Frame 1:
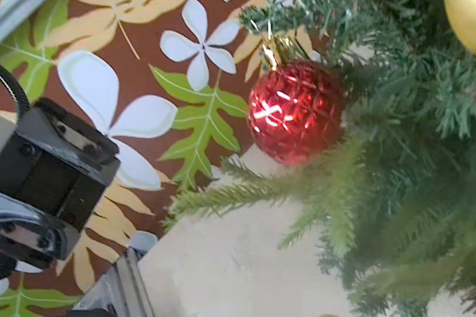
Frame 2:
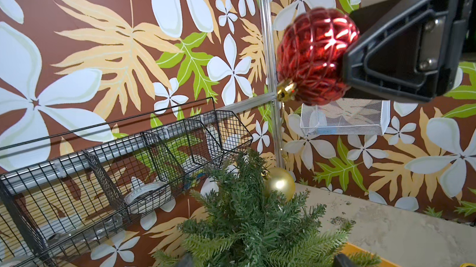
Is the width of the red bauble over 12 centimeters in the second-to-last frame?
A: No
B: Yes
A
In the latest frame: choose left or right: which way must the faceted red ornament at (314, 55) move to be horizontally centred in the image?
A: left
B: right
A
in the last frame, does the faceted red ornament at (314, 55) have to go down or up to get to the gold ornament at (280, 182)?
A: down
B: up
A
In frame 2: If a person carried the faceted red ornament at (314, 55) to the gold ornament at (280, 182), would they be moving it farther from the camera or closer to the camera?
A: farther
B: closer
A
